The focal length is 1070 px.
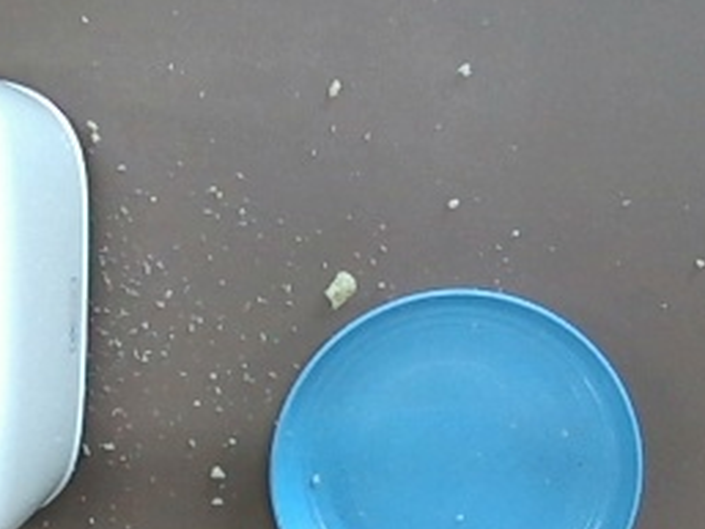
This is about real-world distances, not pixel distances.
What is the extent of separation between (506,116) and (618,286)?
109 millimetres

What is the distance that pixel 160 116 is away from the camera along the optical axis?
1.863 feet

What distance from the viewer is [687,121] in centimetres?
58.1

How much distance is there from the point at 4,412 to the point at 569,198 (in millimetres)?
315

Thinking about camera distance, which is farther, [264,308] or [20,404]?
[264,308]

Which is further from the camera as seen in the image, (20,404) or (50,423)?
(50,423)

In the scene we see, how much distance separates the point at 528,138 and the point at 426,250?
79 mm

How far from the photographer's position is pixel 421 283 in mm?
578

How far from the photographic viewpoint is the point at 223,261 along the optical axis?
572mm

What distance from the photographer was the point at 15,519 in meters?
0.46

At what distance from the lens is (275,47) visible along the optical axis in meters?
0.57

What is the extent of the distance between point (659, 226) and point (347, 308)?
172 millimetres

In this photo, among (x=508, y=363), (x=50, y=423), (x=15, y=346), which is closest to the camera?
(x=15, y=346)

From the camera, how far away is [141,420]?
1.883 feet

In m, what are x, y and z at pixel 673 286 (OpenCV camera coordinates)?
(0.171, 0.013, 0.584)

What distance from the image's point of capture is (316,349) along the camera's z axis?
1.892 feet

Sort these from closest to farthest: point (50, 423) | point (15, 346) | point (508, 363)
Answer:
1. point (15, 346)
2. point (50, 423)
3. point (508, 363)

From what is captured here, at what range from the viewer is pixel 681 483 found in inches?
23.17

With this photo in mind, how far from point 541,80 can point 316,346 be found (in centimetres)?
18.2

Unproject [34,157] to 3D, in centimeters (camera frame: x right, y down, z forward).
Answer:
(-14.0, -4.6, 46.8)

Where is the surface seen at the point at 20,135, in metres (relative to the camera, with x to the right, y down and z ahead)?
(-0.141, -0.054, 0.451)

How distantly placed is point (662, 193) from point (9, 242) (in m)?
0.34

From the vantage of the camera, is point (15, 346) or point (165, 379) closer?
point (15, 346)
